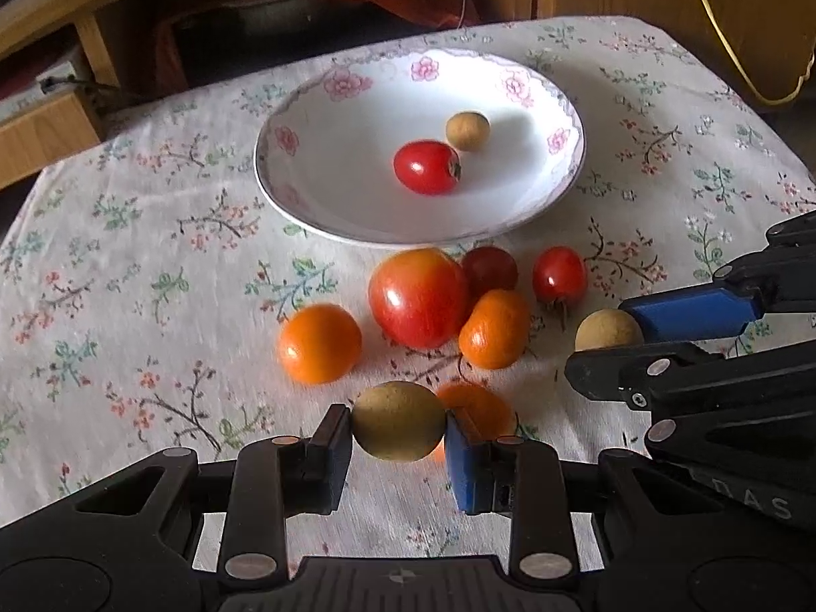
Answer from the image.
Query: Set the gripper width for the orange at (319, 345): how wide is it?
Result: 3.5 cm
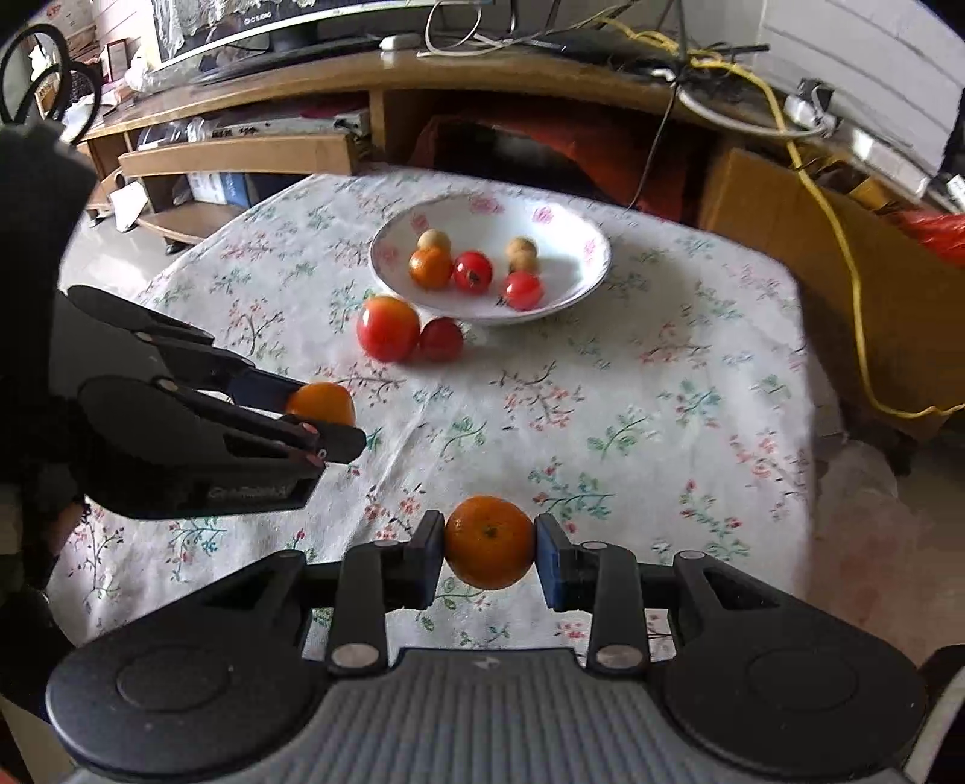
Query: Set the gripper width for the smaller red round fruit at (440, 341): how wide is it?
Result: 2.8 cm
